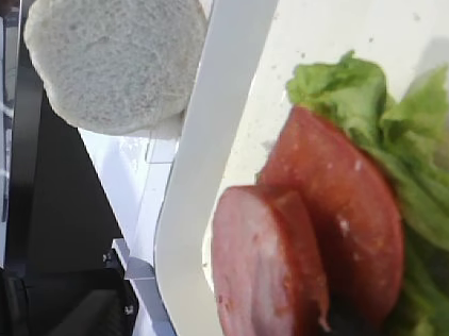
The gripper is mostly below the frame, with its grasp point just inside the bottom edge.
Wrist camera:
Question: Does the tomato slice at pixel x=347, y=196 sit on the left-hand side of the gripper in this picture?
Answer: No

Question: Estimate depth: the tomato slice at pixel x=347, y=196. A rough figure will do. Say it as you would aloud.
Answer: Five inches

